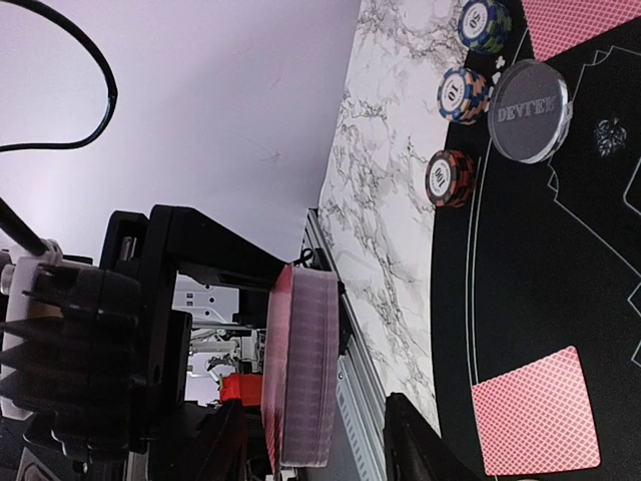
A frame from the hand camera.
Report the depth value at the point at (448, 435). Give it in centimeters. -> Close to 21.3 cm.
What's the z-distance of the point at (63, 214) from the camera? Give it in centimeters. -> About 61.6 cm from the camera.
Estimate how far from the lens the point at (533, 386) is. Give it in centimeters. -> 14.9 cm from the camera.
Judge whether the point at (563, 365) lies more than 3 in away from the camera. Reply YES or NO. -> YES
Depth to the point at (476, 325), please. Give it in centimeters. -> It's 20.5 cm away.
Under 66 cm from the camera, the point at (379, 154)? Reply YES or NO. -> YES
